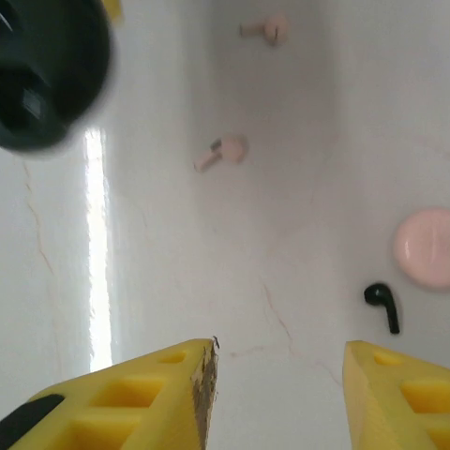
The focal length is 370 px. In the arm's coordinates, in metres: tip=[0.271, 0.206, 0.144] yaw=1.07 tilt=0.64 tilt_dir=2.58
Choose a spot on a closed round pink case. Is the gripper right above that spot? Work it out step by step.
Closed round pink case: pixel (436, 247)
Where the gripper would land: (268, 318)
Gap right in the picture: about 0.096 m
Gap up in the picture: about 0.041 m
Picture right, in the arm's axes = (cos(yaw), sin(yaw)) = (cos(1.07), sin(1.07)) = (0.480, 0.877)
Picture up, in the arm's axes = (-sin(yaw), cos(yaw)) = (-0.877, 0.480)
Move = gap right * picture right + gap up * picture up = 0.096 * (0.480, 0.877) + 0.041 * (-0.877, 0.480) = (0.010, 0.104) m
Goal = tip + move = (0.271, 0.206) + (0.010, 0.104) = (0.281, 0.310) m
Distance to move = sqrt(0.010^2 + 0.104^2) = 0.104 m
Lined up (within 0.02 m)? 0.104 >= 0.02, so no
